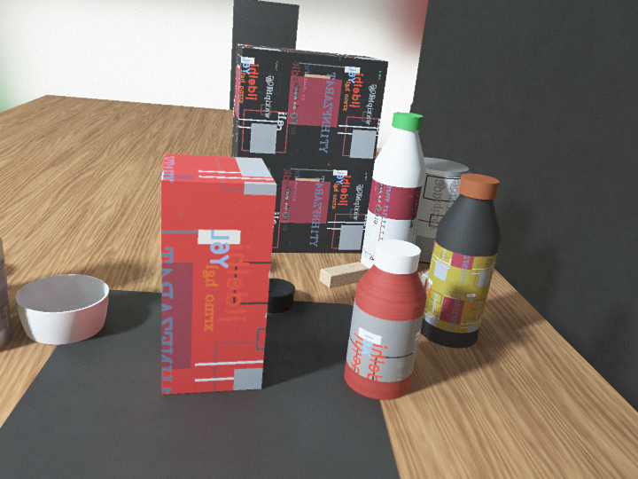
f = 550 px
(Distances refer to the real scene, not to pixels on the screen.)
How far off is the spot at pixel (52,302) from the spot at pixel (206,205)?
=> 21.3 cm.
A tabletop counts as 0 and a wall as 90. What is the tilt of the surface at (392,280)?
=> 61 deg.
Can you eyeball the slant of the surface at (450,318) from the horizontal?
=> 90 deg.
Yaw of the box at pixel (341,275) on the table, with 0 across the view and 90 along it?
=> 35 deg.
